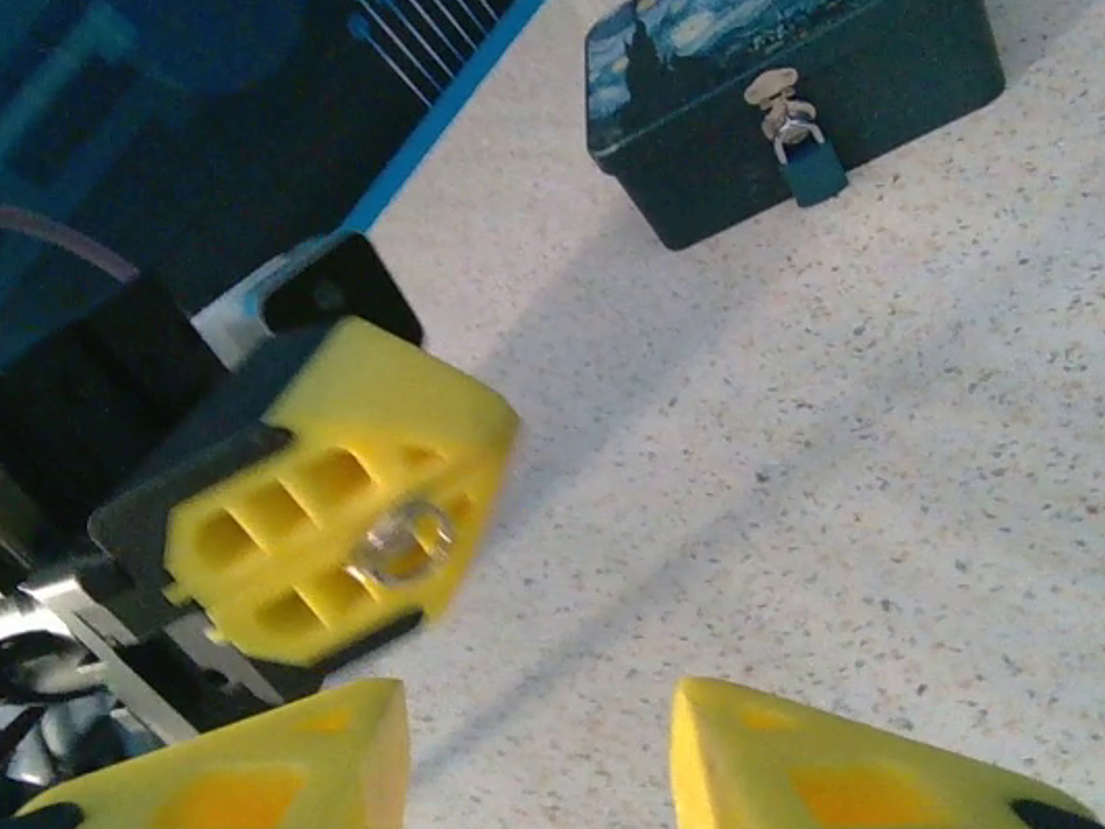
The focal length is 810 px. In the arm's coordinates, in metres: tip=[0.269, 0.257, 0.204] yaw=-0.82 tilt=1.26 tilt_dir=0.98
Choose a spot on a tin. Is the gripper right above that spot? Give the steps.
Tin: at (772, 36)
Spot straight below the gripper: below the image
Error right in the image: about 0.051 m
Error up in the image: about 0.317 m
Image right, in the arm's axes = (cos(yaw), sin(yaw)) = (cos(-0.82), sin(-0.82)) = (0.682, -0.731)
Image up, in the arm's axes = (-sin(yaw), cos(yaw)) = (0.731, 0.682)
Move = error right * image right + error up * image up = 0.051 * (0.682, -0.731) + 0.317 * (0.731, 0.682) = (0.267, 0.179) m
New position = tip + move = (0.269, 0.257) + (0.267, 0.179) = (0.536, 0.436) m
Distance to move = sqrt(0.267^2 + 0.179^2) = 0.321 m
Lined up (within 0.02 m)? 0.321 >= 0.02, so no
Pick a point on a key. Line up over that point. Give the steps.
Key: at (409, 539)
Spot straight below the gripper: below the image
Error right in the image: about -0.035 m
Error up in the image: about 0.043 m
Image right, in the arm's axes = (cos(yaw), sin(yaw)) = (cos(-0.82), sin(-0.82)) = (0.682, -0.731)
Image up, in the arm's axes = (-sin(yaw), cos(yaw)) = (0.731, 0.682)
Move = error right * image right + error up * image up = -0.035 * (0.682, -0.731) + 0.043 * (0.731, 0.682) = (0.008, 0.055) m
New position = tip + move = (0.269, 0.257) + (0.008, 0.055) = (0.277, 0.312) m
Distance to move = sqrt(0.008^2 + 0.055^2) = 0.056 m
Lined up before moving (within 0.02 m)? 0.056 >= 0.02, so no
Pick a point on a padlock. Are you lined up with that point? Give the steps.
Padlock: at (805, 148)
Spot straight below the gripper: below the image
Error right in the image: about 0.043 m
Error up in the image: about 0.300 m
Image right, in the arm's axes = (cos(yaw), sin(yaw)) = (cos(-0.82), sin(-0.82)) = (0.682, -0.731)
Image up, in the arm's axes = (-sin(yaw), cos(yaw)) = (0.731, 0.682)
Move = error right * image right + error up * image up = 0.043 * (0.682, -0.731) + 0.300 * (0.731, 0.682) = (0.249, 0.173) m
New position = tip + move = (0.269, 0.257) + (0.249, 0.173) = (0.518, 0.430) m
Distance to move = sqrt(0.249^2 + 0.173^2) = 0.303 m
Lined up (within 0.02 m)? 0.303 >= 0.02, so no
